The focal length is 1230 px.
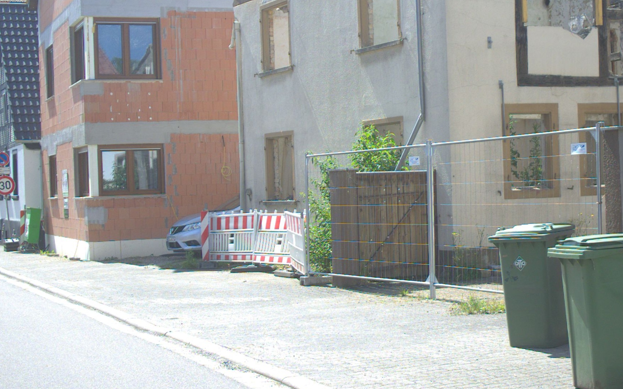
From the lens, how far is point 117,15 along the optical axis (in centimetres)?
2902

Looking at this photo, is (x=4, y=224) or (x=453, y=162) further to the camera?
(x=4, y=224)

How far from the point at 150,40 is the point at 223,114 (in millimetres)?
2475

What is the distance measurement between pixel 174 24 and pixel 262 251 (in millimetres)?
8451

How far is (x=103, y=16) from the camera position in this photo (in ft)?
94.8

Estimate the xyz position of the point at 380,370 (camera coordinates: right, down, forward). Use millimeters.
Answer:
(571, 1452, 10210)

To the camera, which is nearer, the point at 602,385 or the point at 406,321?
the point at 602,385

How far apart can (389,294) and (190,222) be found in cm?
1056

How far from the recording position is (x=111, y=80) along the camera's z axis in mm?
29085

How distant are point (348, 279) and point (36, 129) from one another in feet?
69.0

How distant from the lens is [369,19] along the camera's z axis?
20858mm

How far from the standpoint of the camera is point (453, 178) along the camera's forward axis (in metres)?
18.7

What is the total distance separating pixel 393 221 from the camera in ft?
60.3

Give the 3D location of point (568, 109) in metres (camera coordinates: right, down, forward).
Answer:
(4.01, -1.33, 19.21)

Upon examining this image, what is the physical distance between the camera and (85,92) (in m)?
30.2

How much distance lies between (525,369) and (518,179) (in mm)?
9463

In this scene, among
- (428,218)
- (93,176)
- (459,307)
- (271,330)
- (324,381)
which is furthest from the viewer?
(93,176)

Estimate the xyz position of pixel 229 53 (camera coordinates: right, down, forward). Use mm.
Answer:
(-1978, -3397, 29833)

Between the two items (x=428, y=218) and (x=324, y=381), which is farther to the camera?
(x=428, y=218)

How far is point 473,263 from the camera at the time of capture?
1829 cm

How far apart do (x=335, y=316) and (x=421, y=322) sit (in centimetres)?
144

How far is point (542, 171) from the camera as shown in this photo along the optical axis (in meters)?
19.9

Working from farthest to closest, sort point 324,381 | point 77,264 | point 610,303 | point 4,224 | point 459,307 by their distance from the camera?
point 4,224 → point 77,264 → point 459,307 → point 324,381 → point 610,303
